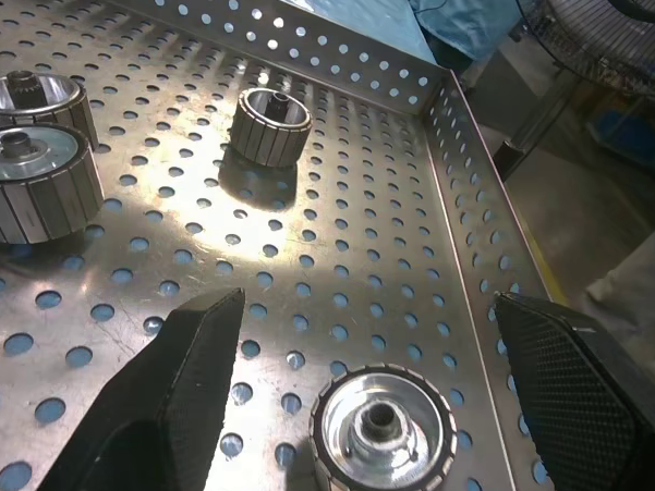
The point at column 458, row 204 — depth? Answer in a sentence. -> The camera sees the point at column 458, row 204 at a depth of 10.0 inches.
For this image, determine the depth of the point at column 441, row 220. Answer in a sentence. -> From the lens, the point at column 441, row 220 is about 10.0 inches away.
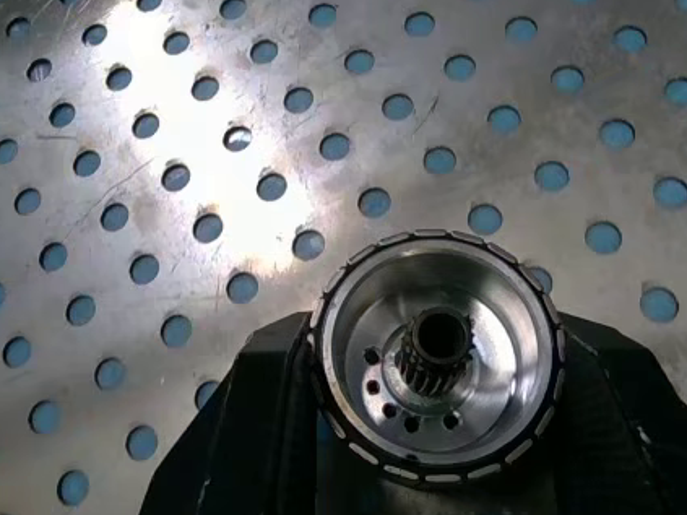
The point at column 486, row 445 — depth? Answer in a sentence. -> The camera sees the point at column 486, row 445 at a depth of 3.4 inches.
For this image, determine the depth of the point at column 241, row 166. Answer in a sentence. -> From the lens, the point at column 241, row 166 is about 5.3 inches away.
